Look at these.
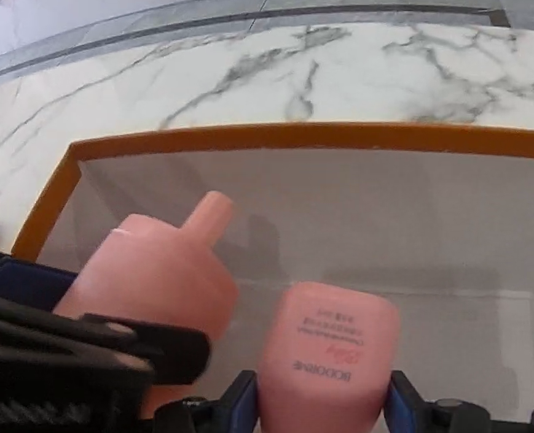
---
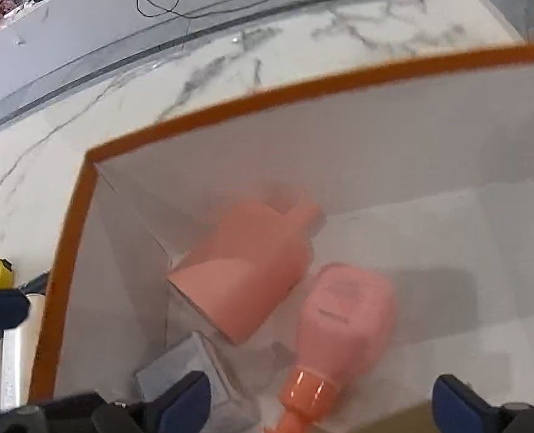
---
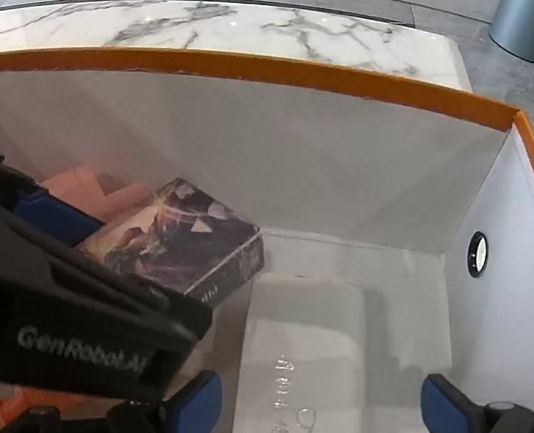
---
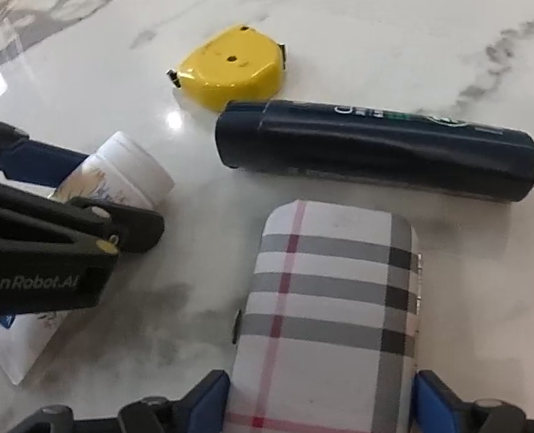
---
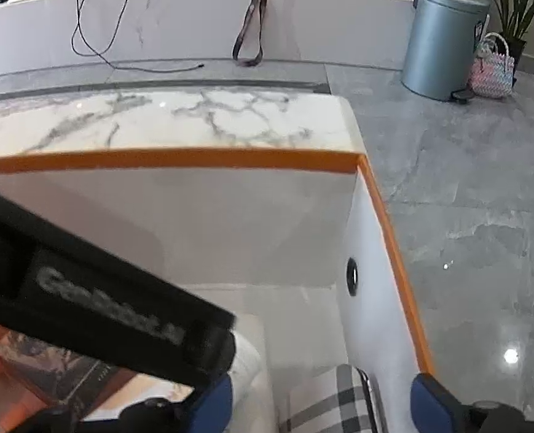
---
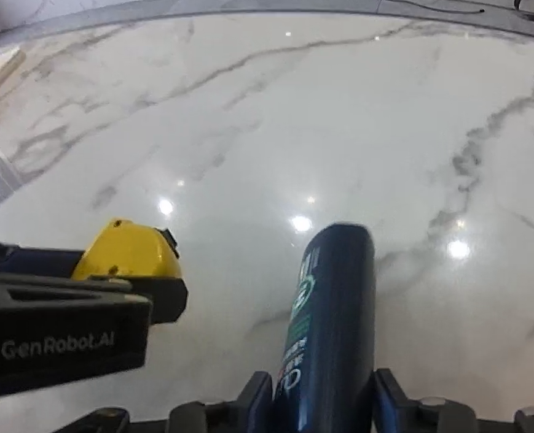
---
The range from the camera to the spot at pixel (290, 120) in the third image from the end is 0.180 meters.
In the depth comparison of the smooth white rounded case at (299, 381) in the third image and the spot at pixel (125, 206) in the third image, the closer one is the smooth white rounded case at (299, 381) in the third image.
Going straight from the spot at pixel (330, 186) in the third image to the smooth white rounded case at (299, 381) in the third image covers 0.098 meters.
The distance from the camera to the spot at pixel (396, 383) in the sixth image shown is 0.121 meters.
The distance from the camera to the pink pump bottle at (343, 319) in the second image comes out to 0.213 meters.
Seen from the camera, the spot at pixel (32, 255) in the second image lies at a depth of 0.397 meters.
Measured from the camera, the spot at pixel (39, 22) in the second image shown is 1.543 meters away.
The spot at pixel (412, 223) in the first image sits 0.192 meters from the camera.
